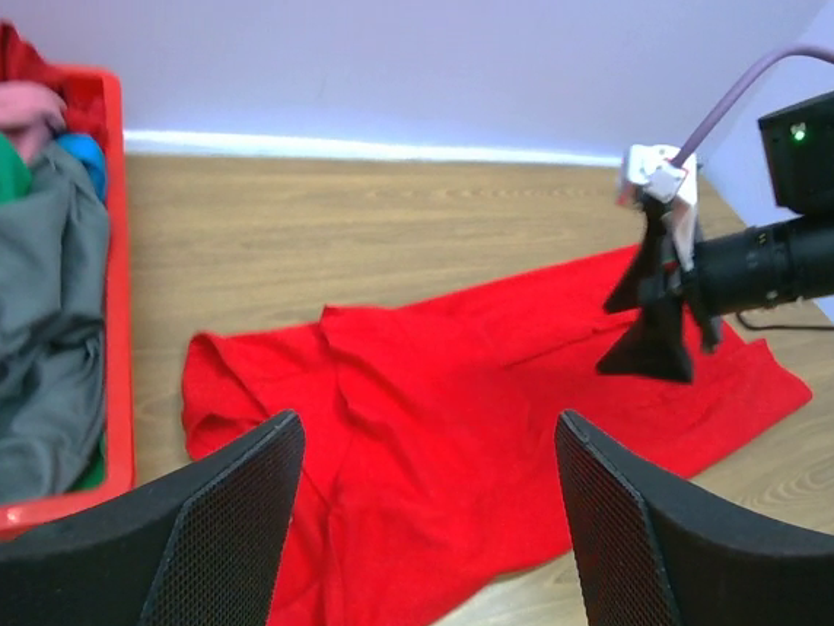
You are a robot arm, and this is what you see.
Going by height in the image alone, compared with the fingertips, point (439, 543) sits lower.
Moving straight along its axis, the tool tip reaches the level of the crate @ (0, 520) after 0.04 metres.
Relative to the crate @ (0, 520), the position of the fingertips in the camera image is higher.
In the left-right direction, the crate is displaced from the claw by 0.22 metres left.
